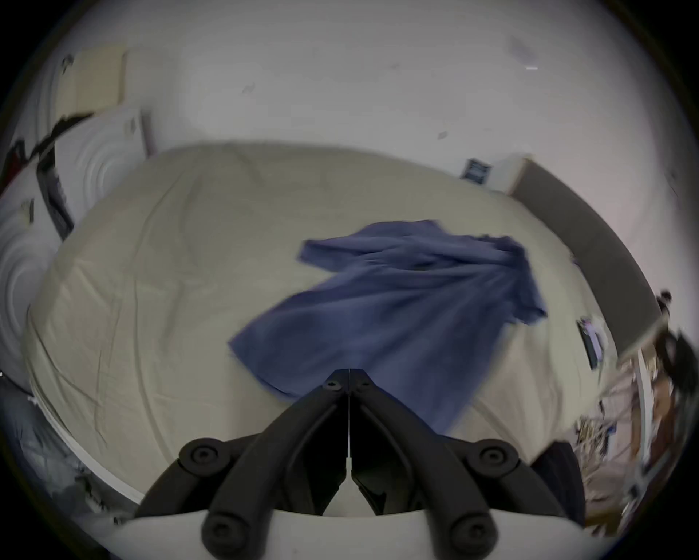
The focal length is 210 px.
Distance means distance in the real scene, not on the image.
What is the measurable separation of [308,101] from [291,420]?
105.9 centimetres

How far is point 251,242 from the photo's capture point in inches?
10.59

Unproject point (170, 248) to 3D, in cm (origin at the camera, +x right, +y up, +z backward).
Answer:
(-26.8, 4.8, -23.2)

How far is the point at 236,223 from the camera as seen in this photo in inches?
11.19

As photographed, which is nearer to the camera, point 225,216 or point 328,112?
point 225,216

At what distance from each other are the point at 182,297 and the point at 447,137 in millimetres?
1195

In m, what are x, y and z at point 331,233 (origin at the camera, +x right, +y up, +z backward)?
(-0.028, 0.073, -0.314)

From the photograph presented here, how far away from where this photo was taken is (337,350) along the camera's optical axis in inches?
8.22

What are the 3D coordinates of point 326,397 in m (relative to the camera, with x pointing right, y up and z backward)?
(-0.010, -0.051, -0.081)

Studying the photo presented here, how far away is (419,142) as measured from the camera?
2.780ft

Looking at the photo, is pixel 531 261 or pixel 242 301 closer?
pixel 242 301

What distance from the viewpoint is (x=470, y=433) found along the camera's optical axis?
174 mm

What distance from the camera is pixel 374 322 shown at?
0.24 meters

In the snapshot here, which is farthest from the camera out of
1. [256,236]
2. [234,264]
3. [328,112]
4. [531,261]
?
[328,112]

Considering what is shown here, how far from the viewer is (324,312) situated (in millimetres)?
225

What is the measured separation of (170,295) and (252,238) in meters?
0.14

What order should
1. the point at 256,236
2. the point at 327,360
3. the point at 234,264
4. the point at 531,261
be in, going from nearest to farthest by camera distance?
1. the point at 327,360
2. the point at 234,264
3. the point at 256,236
4. the point at 531,261

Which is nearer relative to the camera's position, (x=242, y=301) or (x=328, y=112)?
(x=242, y=301)

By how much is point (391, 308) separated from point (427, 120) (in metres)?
1.00

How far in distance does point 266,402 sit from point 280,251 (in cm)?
19.0

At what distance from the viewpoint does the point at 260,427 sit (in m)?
0.15

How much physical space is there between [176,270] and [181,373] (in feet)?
0.46

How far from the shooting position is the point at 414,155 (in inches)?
35.71
